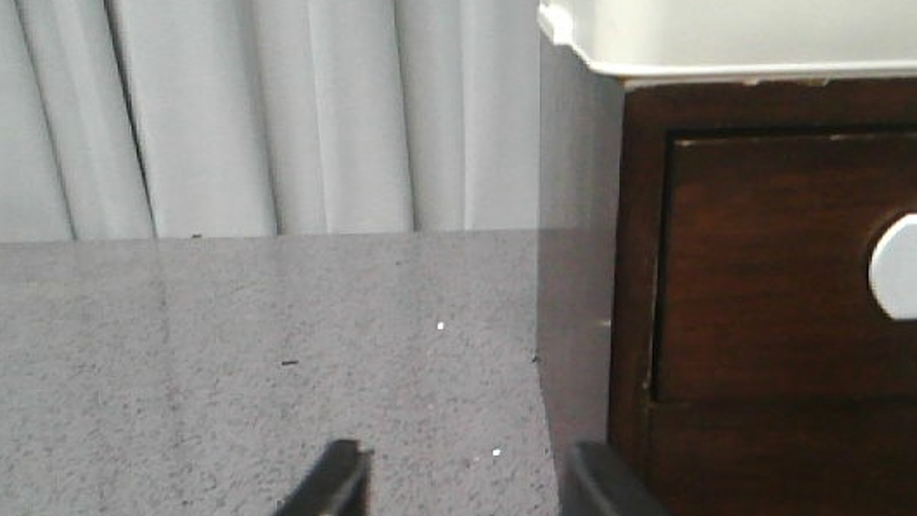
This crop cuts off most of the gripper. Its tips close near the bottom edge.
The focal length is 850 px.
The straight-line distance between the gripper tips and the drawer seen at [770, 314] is 15 cm.
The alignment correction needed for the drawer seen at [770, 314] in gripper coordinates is 9 cm to the right and 3 cm down.
